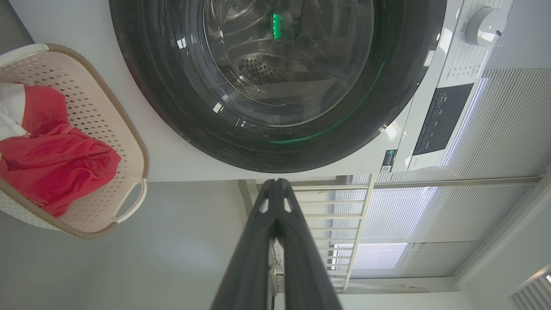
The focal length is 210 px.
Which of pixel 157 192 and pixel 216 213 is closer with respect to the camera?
pixel 157 192

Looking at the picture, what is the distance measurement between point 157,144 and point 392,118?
18.79 inches

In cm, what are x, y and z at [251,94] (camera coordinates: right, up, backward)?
(-4.8, 10.9, -41.5)

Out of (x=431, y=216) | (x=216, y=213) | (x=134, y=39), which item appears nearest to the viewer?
(x=134, y=39)

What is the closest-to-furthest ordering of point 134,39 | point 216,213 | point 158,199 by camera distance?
point 134,39, point 158,199, point 216,213

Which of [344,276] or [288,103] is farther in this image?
[344,276]

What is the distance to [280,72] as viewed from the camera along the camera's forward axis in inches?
15.53

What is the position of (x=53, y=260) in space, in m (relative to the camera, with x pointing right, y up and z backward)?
(-0.411, -0.203, -0.362)

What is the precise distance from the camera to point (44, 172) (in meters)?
0.285

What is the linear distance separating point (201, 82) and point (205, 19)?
0.104m

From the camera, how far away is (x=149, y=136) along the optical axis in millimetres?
453

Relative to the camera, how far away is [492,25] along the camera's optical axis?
29.4 cm

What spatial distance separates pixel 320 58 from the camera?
0.363 meters

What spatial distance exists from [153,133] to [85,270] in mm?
324

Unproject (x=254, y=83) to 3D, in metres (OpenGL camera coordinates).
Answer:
(-0.040, 0.129, -0.408)

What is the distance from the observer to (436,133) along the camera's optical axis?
423mm

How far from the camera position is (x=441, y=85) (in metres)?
0.359

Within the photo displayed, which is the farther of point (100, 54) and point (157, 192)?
point (157, 192)

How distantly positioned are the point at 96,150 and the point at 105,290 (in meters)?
0.359

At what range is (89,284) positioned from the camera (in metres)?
0.429

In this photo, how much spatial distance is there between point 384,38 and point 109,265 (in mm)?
734

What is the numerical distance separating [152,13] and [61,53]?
0.147m

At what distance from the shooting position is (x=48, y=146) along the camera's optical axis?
0.278 meters
